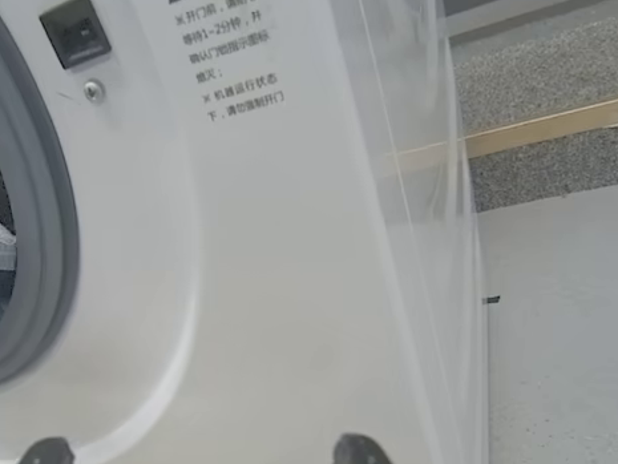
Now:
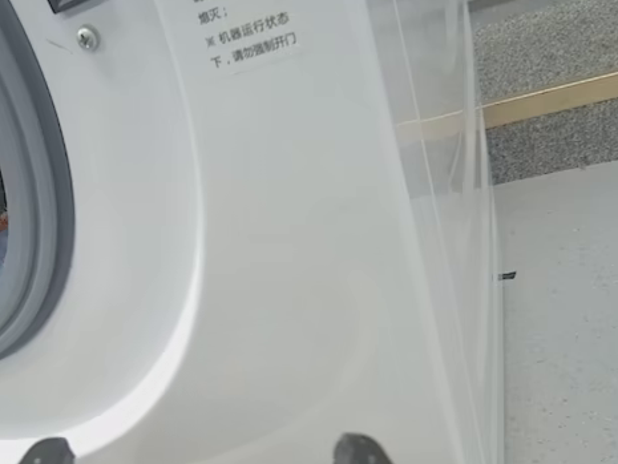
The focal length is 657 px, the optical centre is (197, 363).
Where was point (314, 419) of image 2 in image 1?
[304, 439]
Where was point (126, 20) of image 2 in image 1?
[130, 76]
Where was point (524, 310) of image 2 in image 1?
[507, 333]
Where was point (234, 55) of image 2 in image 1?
[228, 110]
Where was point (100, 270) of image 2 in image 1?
[102, 298]
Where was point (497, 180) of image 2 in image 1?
[481, 207]
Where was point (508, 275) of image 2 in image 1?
[492, 300]
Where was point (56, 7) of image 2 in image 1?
[65, 63]
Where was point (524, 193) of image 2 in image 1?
[508, 220]
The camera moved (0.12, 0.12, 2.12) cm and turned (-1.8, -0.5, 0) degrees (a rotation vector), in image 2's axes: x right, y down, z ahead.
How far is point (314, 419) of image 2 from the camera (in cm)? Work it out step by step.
Match in image 1: (304, 439)
Lens distortion: small
Corrected for the turn = (304, 439) rotated by (1.8, 0.5, 0) degrees = (310, 418)
Disparity in x = 310 − 314 = -4 px, too small to triangulate
Depth by eye ≈ 34.0 cm
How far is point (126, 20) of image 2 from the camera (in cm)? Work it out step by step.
Match in image 1: (130, 76)
Lens distortion: small
Corrected for the turn = (130, 76) rotated by (1.8, 0.5, 0) degrees = (135, 51)
Disparity in y = 51 − 20 = 31 px
Pixels from centre = 51 − 363 = -312 px
Depth = (focal length × move down − pixels from centre × move ahead) ÷ disparity = (657 × 0.12 − (-312) × 2.12) ÷ 31 = (78.84 − (-661.44)) ÷ 31 = 740.28 ÷ 31 = 23.9 cm
